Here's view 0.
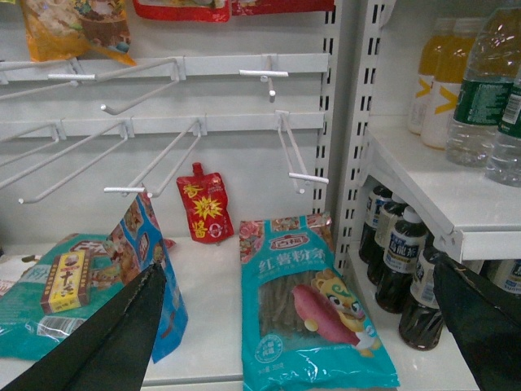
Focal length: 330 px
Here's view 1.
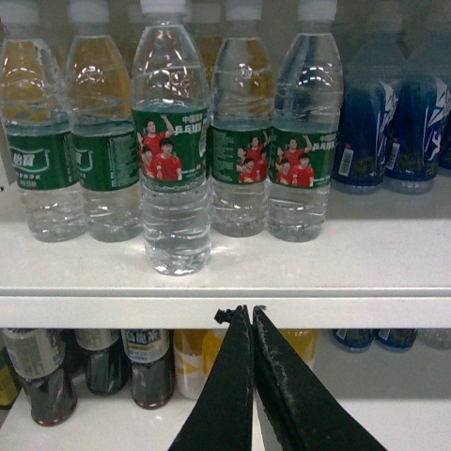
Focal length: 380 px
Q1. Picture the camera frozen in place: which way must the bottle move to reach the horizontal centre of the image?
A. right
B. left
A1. A. right

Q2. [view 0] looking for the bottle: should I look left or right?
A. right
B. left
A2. A. right

